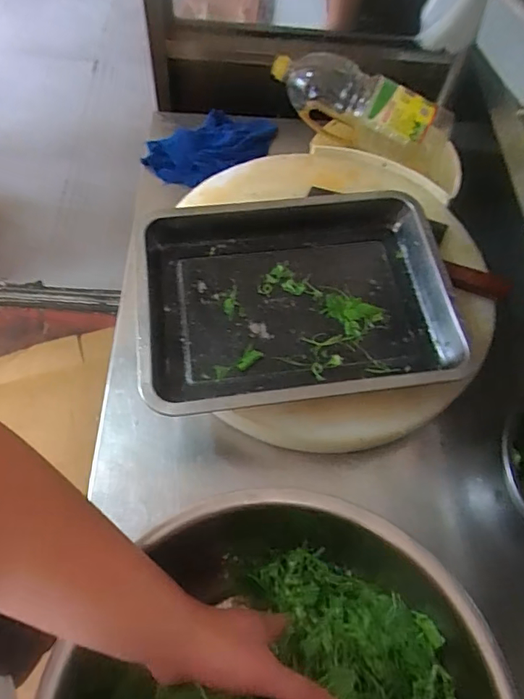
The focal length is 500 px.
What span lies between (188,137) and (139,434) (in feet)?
1.768

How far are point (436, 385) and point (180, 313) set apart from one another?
32.8 centimetres

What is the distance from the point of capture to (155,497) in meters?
0.616

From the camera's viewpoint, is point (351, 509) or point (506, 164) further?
point (506, 164)

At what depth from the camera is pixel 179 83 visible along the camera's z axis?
3.271 feet

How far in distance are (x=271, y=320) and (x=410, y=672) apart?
0.400 metres

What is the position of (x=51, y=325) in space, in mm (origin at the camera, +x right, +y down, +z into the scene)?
(-689, -77, 1620)

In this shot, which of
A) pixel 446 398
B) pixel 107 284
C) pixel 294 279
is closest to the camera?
pixel 446 398

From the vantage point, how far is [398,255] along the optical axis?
69.9 centimetres

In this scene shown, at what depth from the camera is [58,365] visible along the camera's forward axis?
59.99 inches

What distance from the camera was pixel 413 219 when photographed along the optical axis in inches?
26.76

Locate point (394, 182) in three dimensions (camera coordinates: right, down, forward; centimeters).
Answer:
(20.5, -26.0, 77.2)

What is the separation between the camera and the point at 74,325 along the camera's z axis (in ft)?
5.323

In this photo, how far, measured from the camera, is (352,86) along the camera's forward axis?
0.725 metres

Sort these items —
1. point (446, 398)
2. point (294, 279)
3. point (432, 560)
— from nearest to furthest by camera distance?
point (432, 560)
point (446, 398)
point (294, 279)

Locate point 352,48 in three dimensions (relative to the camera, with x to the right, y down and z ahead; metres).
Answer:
(0.154, -0.515, 0.851)

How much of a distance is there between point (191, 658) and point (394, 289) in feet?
1.612

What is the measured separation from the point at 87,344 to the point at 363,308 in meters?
1.142

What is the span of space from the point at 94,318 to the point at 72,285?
17.8 centimetres

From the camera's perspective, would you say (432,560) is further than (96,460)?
No

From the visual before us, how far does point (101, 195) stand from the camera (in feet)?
5.987

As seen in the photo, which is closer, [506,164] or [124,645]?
[124,645]

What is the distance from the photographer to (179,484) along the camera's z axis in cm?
62.6
